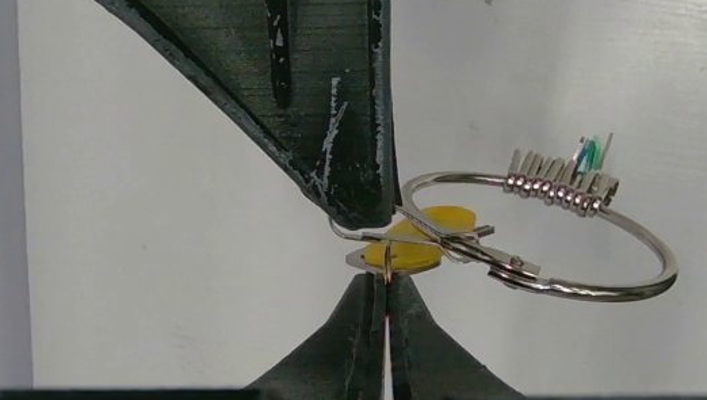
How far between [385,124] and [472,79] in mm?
262

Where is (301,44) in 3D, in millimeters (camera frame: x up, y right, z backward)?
(35, -11, -133)

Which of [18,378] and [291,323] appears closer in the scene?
[291,323]

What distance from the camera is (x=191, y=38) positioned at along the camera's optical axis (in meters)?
0.14

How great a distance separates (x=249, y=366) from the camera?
1.770 ft

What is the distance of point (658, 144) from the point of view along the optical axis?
0.33m

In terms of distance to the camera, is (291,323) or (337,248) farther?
(291,323)

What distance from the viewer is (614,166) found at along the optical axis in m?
0.35

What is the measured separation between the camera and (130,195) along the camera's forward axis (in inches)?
22.71

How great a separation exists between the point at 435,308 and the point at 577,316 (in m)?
0.10

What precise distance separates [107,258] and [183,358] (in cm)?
13.0

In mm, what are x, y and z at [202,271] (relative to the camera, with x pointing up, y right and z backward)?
(-66, -137, -546)

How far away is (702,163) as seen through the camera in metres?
0.32

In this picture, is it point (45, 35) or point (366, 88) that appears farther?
point (45, 35)

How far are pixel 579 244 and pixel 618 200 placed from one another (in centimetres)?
3.8

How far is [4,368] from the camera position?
2.247 ft

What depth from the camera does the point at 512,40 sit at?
365mm

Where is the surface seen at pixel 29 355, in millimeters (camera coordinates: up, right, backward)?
(-182, -377, -706)

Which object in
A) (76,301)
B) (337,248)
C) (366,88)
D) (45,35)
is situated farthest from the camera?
(76,301)

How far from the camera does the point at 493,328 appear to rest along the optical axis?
40.8 centimetres

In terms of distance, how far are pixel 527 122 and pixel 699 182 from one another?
0.349 feet

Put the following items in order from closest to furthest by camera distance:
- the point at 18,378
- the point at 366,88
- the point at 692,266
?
the point at 366,88 < the point at 692,266 < the point at 18,378

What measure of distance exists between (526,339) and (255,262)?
23.7 cm
